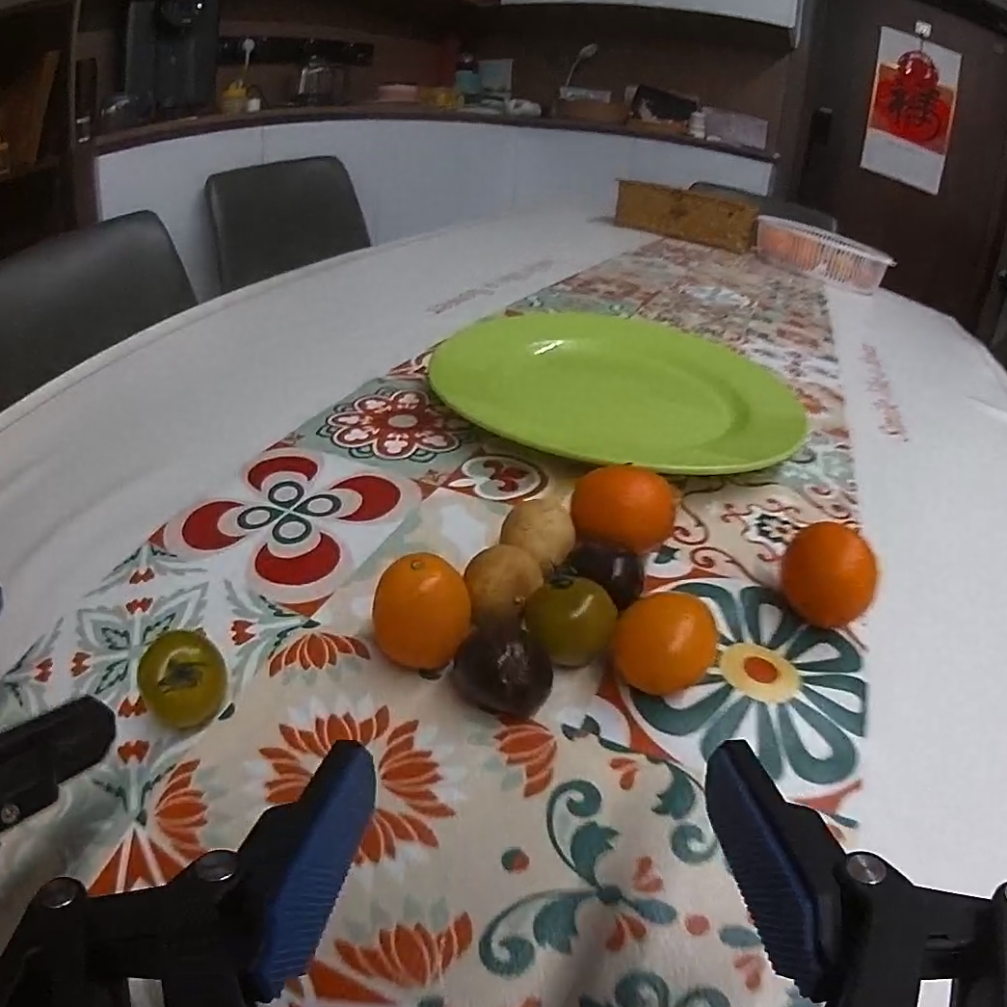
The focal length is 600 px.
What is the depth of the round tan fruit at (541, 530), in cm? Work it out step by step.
Physical size ≈ 2.5 cm
Edges: (512, 509), (570, 550)
Size in the image = √((570 - 512)² + (550 - 509)²) = 71 px
Distance from the camera = focal length × physical size / size in the image = 600 × 2.5 / 71 = 21.1 cm
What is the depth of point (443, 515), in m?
0.25
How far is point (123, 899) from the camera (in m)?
0.06
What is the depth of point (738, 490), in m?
0.28
